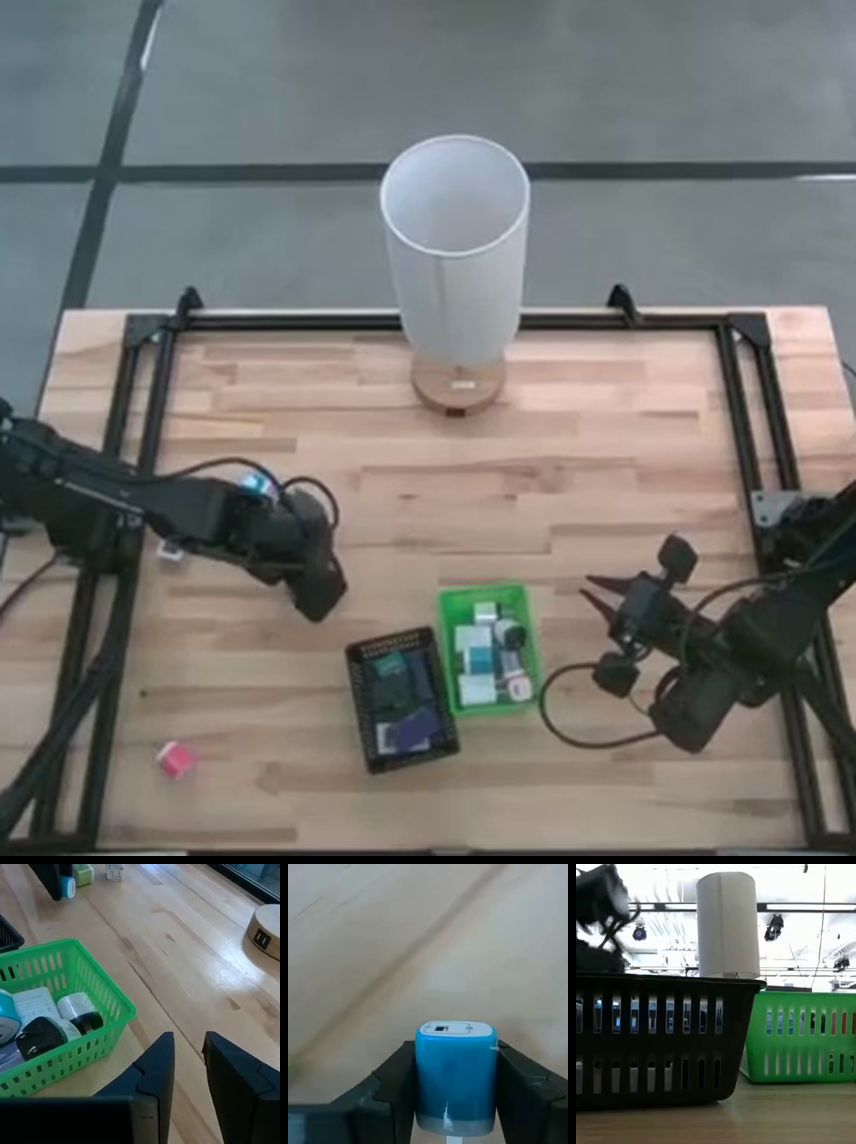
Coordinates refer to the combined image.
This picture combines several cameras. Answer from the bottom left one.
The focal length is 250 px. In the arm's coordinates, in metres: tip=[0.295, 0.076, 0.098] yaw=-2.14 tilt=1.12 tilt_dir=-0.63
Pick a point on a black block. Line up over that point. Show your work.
Black block: at (40, 1037)
Going straight down, the gripper lands at: (166, 1130)
Error right in the image ~ -0.091 m
Error up in the image ~ 0.036 m
Image right, in the arm's axes = (cos(yaw), sin(yaw)) = (cos(-2.14), sin(-2.14)) = (-0.539, -0.842)
Image up, in the arm's axes = (-sin(yaw), cos(yaw)) = (0.842, -0.539)
Move = error right * image right + error up * image up = -0.091 * (-0.539, -0.842) + 0.036 * (0.842, -0.539) = (0.079, 0.057) m
New position = tip + move = (0.295, 0.076) + (0.079, 0.057) = (0.374, 0.133) m
Distance to move = sqrt(0.079**2 + 0.057**2) = 0.097 m
Lined up already (within 0.02 m)? 0.097 >= 0.02, so no
